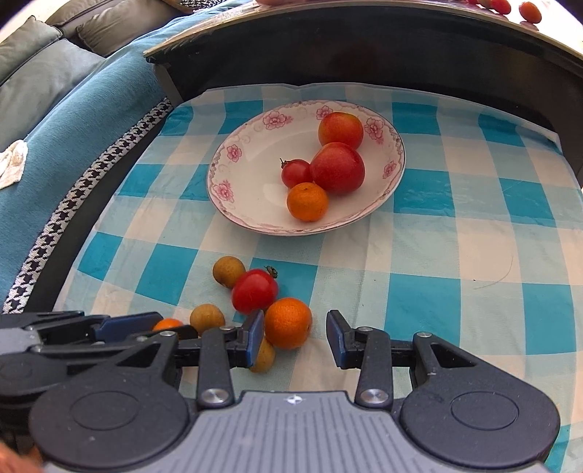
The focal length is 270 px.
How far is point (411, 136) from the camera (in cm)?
26.1
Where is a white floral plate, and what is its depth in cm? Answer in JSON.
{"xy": [246, 187], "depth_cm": 25.9}
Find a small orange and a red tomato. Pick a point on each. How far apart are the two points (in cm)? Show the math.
Small orange: at (306, 197), depth ~ 20.9 cm
Red tomato: at (255, 289), depth ~ 18.7 cm
Difference in the image plane ~ 7.8 cm
Depth difference = 20.9 - 18.7 = 2.2 cm
Straight-line distance = sqrt(difference in the image plane**2 + depth difference**2) = sqrt(7.8**2 + 2.2**2) = 8.1 cm
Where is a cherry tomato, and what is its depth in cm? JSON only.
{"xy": [296, 173], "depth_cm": 23.1}
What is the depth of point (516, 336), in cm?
14.0
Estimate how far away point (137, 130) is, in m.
0.337
